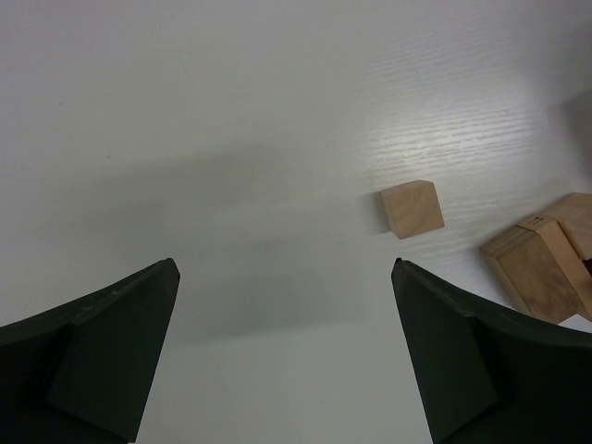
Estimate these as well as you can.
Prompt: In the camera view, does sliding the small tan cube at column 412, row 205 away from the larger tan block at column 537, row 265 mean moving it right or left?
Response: Left.

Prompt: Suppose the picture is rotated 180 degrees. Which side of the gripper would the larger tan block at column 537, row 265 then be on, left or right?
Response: Left.

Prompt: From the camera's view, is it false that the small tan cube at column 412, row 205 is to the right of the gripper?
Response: No.

